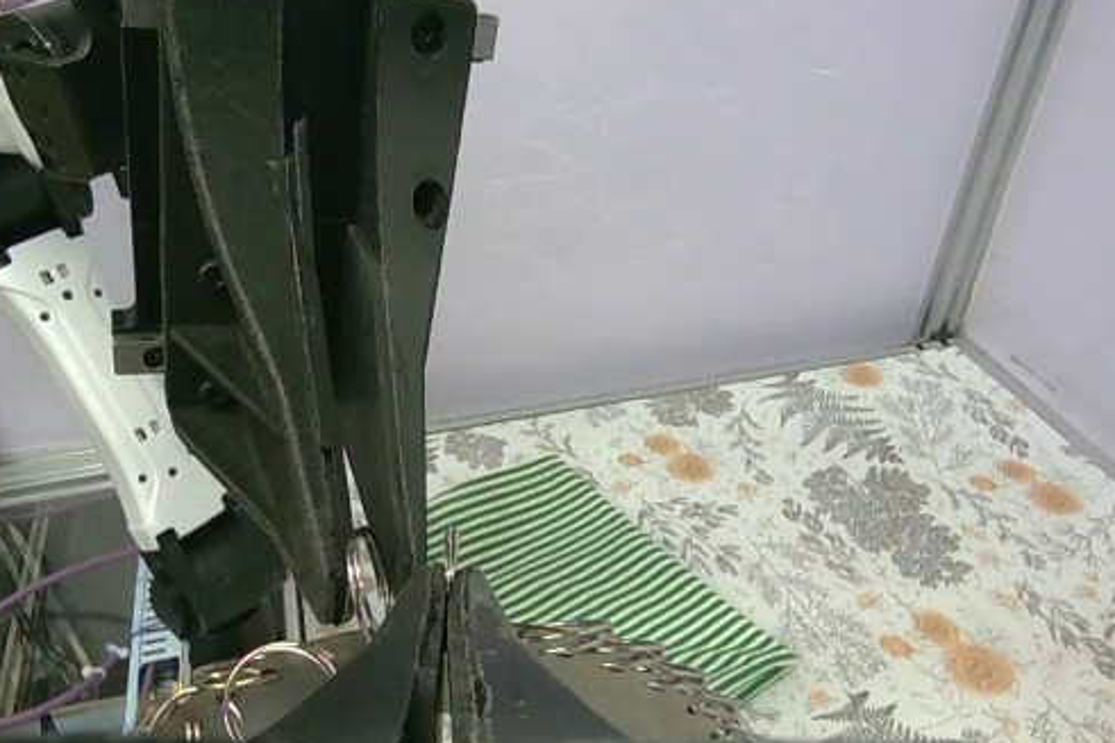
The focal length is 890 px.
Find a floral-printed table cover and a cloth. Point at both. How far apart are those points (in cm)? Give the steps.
Floral-printed table cover: pixel (963, 582), depth ≈ 68.5 cm
Cloth: pixel (562, 555), depth ≈ 71.5 cm
Offset in the image plane ≈ 31.0 cm
Depth offset = 71.5 − 68.5 = 3.0 cm
Total distance = √(offset in the image plane² + depth offset²) = √(31.0² + 3.0²) = 31.1 cm
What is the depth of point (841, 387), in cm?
88.4
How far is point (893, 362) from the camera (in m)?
0.914
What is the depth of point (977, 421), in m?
0.833
